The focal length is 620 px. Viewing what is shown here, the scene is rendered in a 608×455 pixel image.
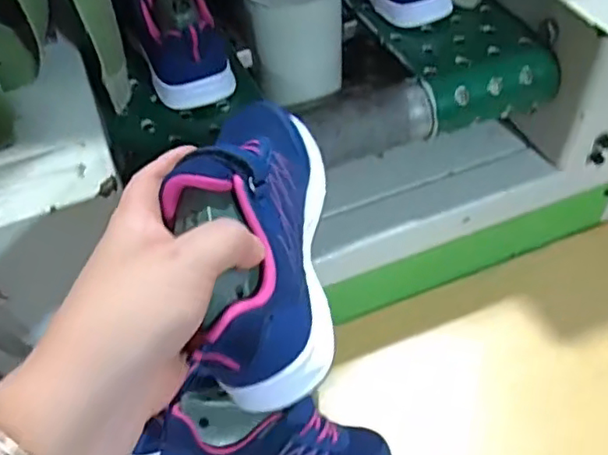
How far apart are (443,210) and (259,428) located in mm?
280

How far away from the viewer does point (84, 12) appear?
0.472m

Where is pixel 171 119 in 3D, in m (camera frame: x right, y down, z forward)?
(-0.119, -0.097, 0.556)

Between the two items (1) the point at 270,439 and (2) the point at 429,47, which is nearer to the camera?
(1) the point at 270,439

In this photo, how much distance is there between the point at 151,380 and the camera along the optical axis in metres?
0.259

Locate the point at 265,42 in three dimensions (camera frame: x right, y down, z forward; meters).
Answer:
(-0.037, -0.180, 0.599)

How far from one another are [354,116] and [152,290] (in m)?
0.348

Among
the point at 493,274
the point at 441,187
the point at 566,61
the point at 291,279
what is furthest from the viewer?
the point at 493,274

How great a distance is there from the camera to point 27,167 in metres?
0.450

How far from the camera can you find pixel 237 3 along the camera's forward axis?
2.013 feet

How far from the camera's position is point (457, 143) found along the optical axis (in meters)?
0.681

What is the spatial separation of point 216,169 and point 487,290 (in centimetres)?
46.5

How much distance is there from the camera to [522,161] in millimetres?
655

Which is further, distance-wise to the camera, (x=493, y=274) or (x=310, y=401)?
(x=493, y=274)

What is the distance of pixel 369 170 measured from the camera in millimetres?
666

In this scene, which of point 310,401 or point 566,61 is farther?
point 566,61

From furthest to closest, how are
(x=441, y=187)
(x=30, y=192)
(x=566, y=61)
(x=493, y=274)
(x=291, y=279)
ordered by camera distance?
(x=493, y=274), (x=441, y=187), (x=566, y=61), (x=30, y=192), (x=291, y=279)

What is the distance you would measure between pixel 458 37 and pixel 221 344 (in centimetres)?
45.1

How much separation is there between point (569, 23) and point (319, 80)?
9.60 inches

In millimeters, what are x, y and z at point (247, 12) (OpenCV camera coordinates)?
(-55, -209, 600)

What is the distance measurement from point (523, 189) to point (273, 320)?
0.425m

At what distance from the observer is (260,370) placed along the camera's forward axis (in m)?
0.308

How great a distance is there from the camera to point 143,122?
54.9 centimetres
